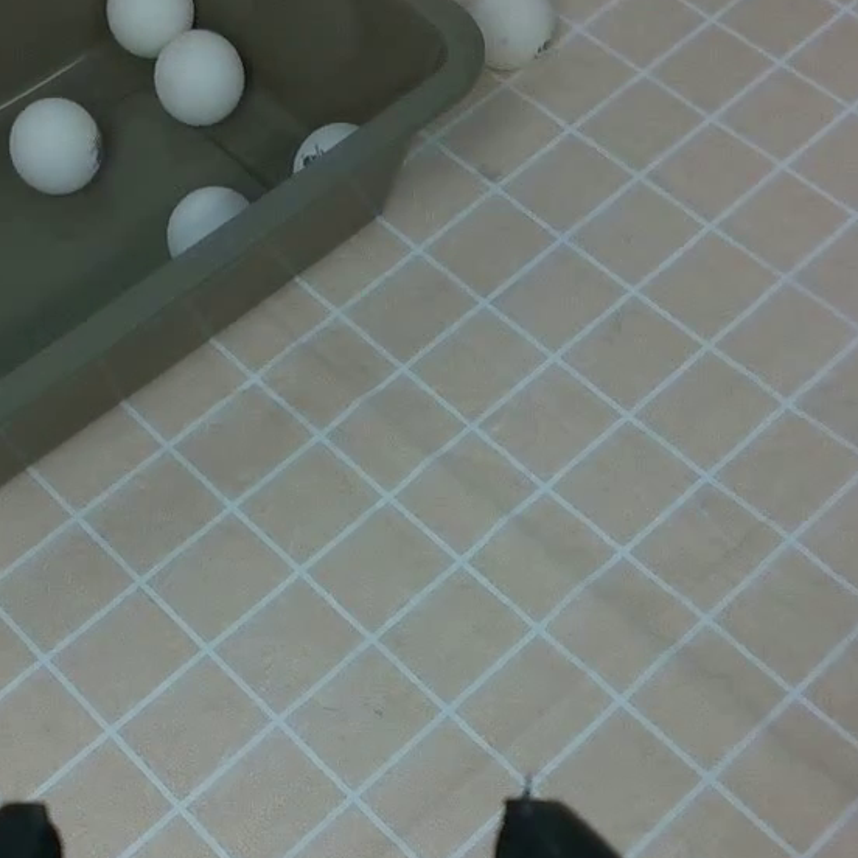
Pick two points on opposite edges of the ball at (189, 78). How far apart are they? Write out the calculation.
True span: about 3.9 cm
Edges: (154, 78), (243, 78)
Apparent span = 243 - 154 = 89 px
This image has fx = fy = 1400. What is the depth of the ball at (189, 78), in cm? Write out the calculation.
Distance = focal length * true span / apparent span = 1400 * 3.9 / 89 = 61.3 cm
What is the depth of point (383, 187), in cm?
58.9
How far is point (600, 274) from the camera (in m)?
0.59
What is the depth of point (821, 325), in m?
0.58
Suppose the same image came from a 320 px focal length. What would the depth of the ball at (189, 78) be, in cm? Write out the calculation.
Distance = focal length * true span / apparent span = 320 * 3.9 / 89 = 14.0 cm
